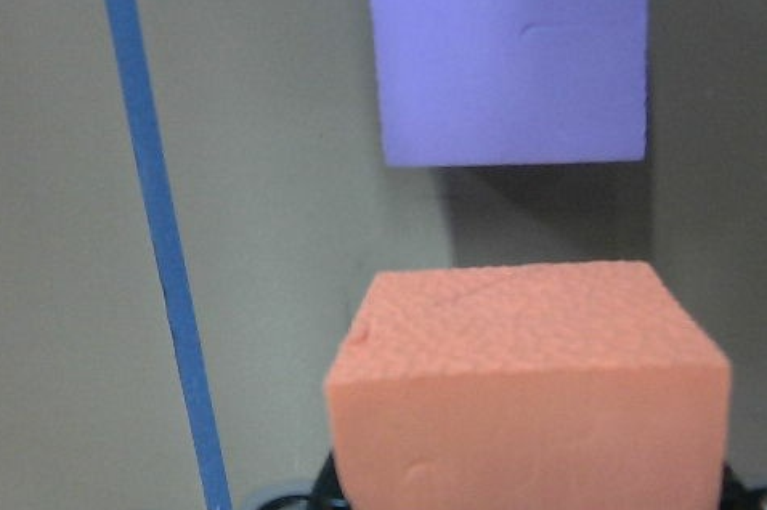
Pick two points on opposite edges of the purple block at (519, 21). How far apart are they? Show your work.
Physical span ≈ 6.0 cm
Opposite edges: (372, 26), (646, 18)
Span in the image = √((646 - 372)² + (26 - 18)²) = 274 px
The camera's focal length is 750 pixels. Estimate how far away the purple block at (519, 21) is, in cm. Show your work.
Depth = focal length × physical span / span in the image = 750 × 6.0 / 274 = 16.4 cm
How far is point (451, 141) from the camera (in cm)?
17.2
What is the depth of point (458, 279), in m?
0.153
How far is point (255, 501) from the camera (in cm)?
27.4
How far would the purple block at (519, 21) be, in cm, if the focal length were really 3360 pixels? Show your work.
Depth = focal length × physical span / span in the image = 3360 × 6.0 / 274 = 73.6 cm
